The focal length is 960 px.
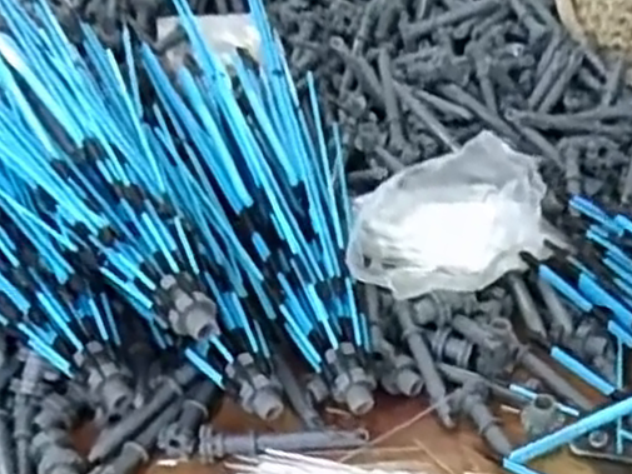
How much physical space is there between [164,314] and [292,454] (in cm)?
11.4

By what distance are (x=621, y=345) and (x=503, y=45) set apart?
13.31 inches

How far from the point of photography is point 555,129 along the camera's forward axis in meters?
0.750

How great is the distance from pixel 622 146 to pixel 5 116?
45.1 cm

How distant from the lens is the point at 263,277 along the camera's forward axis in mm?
595

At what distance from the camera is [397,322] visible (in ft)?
1.992

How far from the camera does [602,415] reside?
0.518 metres

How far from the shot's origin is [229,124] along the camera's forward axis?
2.278 feet

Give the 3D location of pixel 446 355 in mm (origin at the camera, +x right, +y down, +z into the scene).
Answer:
(82, 75, 593)

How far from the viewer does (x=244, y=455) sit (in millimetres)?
557

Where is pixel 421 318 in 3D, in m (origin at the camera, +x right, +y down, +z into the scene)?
(0.066, 0.051, 0.598)

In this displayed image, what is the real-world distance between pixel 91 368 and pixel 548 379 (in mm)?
268

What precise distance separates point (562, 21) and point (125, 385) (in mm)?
538

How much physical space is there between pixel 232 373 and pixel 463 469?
0.470ft

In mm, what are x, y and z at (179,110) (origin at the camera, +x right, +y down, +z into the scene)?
(-99, -92, 736)

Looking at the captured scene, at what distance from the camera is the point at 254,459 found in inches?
21.99

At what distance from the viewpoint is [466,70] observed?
788mm

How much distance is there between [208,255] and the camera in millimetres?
604
